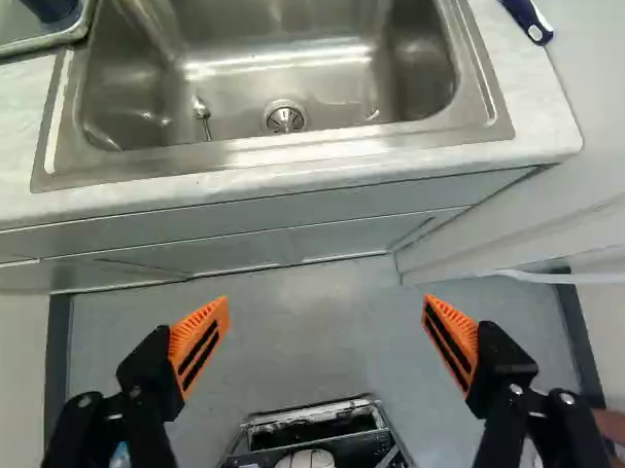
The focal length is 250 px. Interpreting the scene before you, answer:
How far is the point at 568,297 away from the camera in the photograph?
1035 millimetres

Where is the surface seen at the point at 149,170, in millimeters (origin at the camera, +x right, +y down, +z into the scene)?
(-206, -80, 323)

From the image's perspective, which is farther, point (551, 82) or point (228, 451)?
point (228, 451)

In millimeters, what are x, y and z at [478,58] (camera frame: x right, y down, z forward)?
(235, -250, 345)

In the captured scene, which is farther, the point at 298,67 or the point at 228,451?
the point at 228,451

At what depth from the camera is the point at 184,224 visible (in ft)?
1.32

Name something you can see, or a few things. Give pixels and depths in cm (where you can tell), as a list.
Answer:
- shallow tray (27,44)
- dark blue cup (47,2)
- sink (292,72): 59.4 cm

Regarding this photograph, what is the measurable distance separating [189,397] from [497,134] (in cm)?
130.8

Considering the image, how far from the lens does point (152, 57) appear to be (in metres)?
0.48

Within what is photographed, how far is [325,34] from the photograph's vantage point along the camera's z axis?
567mm

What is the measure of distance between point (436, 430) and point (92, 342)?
1.51 metres

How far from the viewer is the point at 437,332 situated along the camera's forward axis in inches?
5.98

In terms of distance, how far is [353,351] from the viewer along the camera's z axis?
1.04 meters

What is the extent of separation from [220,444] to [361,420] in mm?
580

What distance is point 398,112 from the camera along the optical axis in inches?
20.87

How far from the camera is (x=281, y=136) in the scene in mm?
325

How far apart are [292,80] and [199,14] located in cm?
21.7

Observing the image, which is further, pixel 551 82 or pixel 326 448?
pixel 326 448
